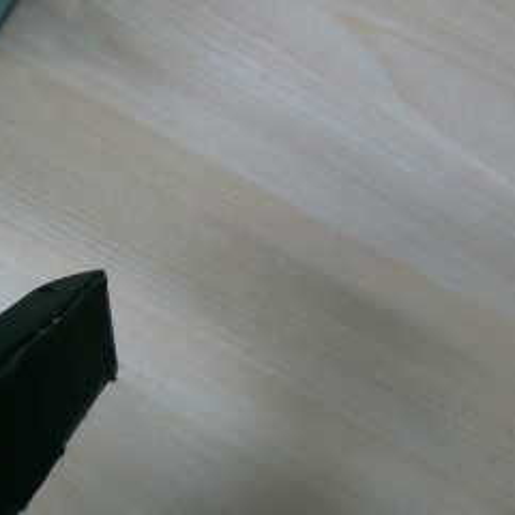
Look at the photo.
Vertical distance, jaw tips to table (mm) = 49
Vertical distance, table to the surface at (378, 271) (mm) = 0
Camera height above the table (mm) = 161
